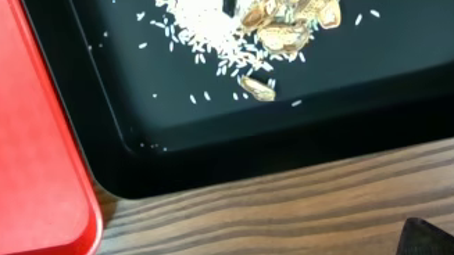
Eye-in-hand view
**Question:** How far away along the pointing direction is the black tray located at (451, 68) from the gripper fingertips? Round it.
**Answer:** Approx. 7 in.

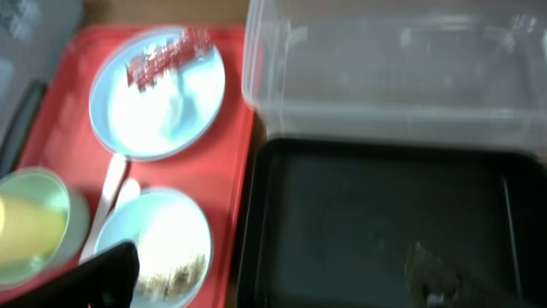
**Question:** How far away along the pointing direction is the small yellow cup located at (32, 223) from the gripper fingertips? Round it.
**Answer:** Approx. 6 in.

